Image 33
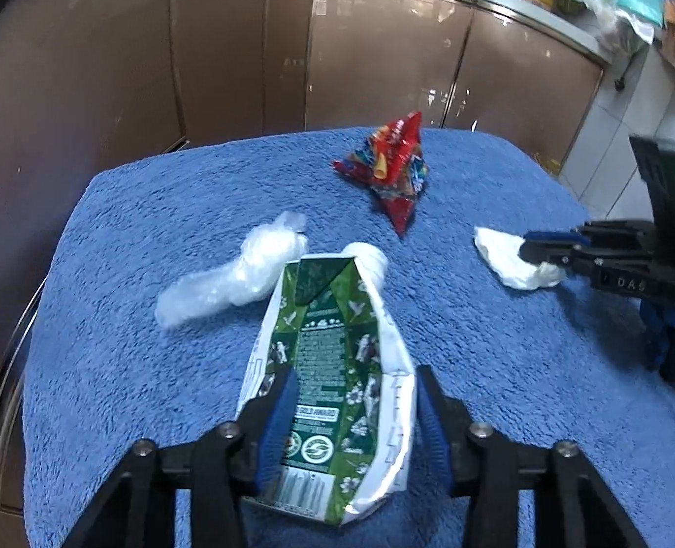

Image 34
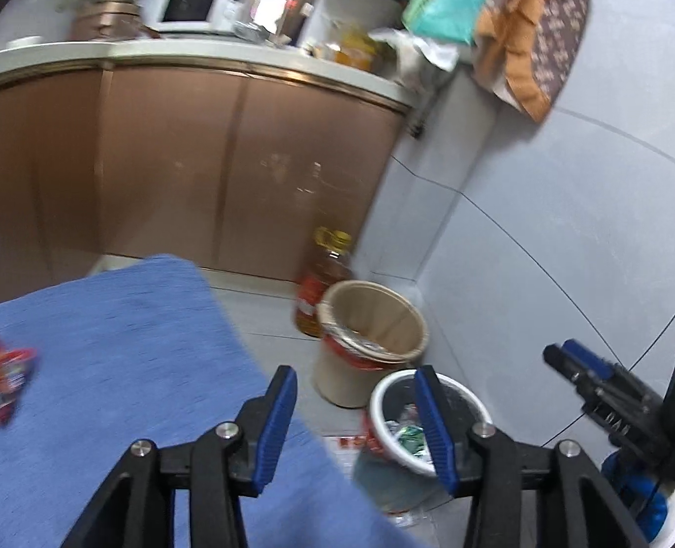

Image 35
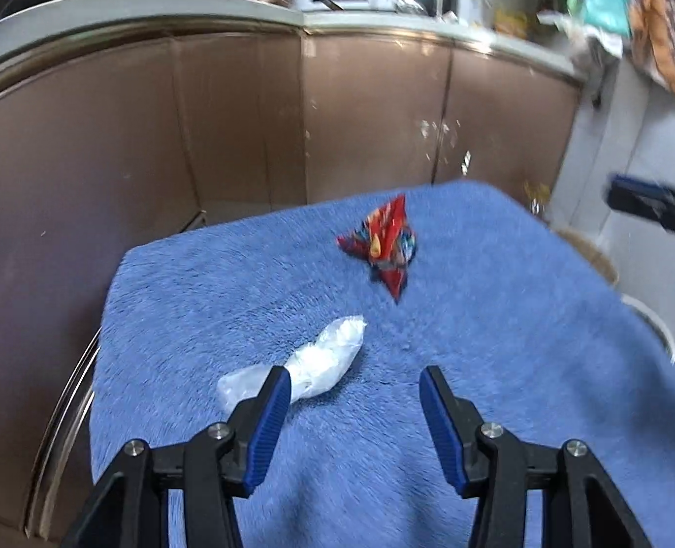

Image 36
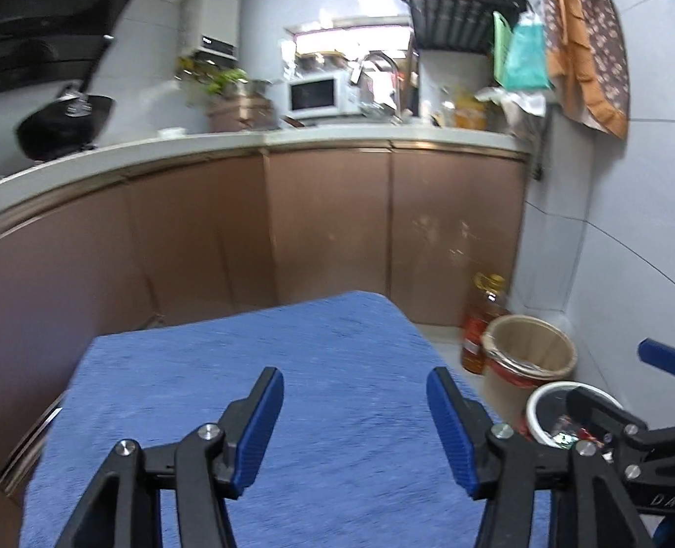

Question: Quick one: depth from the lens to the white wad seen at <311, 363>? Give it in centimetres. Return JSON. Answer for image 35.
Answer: {"result_cm": 19.1}

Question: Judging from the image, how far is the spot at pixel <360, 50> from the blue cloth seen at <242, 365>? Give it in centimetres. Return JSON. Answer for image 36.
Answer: {"result_cm": 173.8}

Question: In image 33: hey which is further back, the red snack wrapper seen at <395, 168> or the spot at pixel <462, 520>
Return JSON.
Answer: {"result": "red snack wrapper seen at <395, 168>"}

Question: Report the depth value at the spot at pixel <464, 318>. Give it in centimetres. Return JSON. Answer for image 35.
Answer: {"result_cm": 25.2}

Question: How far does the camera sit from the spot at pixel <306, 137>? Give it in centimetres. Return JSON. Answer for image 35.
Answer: {"result_cm": 95.6}

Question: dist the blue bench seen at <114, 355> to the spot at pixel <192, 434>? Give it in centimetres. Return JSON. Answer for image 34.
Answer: {"result_cm": 12.1}

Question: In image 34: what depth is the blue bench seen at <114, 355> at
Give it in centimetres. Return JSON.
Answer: {"result_cm": 24.2}

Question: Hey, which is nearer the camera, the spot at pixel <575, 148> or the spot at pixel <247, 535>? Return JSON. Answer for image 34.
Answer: {"result": "spot at pixel <247, 535>"}

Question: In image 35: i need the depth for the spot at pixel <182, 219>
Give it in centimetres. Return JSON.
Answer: {"result_cm": 43.8}

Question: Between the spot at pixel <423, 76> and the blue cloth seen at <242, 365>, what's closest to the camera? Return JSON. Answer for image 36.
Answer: {"result": "blue cloth seen at <242, 365>"}

